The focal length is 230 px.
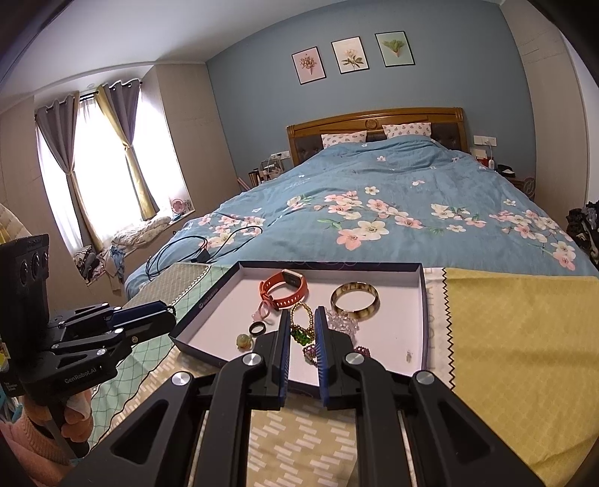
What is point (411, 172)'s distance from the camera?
112.5cm

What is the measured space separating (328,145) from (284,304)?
2.026m

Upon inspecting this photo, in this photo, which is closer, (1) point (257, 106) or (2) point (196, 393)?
(2) point (196, 393)

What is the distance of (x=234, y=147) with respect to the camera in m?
2.663

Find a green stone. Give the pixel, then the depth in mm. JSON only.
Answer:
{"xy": [301, 335], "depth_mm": 125}

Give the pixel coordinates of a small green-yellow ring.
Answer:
(243,341)

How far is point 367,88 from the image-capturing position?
1676 millimetres

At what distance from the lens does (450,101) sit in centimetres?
139.2

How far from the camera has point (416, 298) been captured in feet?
0.865

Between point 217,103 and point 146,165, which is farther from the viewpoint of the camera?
point 217,103

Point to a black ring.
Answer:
[257,328]

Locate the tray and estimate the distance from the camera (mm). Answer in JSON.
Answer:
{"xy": [201, 305], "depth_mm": 317}

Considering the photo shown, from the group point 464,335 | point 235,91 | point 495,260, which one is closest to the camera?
point 464,335

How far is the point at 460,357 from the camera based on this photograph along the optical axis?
17.4 cm

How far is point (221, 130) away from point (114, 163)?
56.51 inches

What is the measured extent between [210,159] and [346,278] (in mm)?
2742

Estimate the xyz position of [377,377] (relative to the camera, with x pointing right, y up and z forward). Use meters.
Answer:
(0.026, -0.040, 0.068)

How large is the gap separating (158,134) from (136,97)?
61.0cm

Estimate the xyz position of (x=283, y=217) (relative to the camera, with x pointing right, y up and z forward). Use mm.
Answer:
(-57, 141, 765)

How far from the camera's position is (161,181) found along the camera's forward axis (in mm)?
2216

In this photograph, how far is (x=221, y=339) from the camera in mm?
279
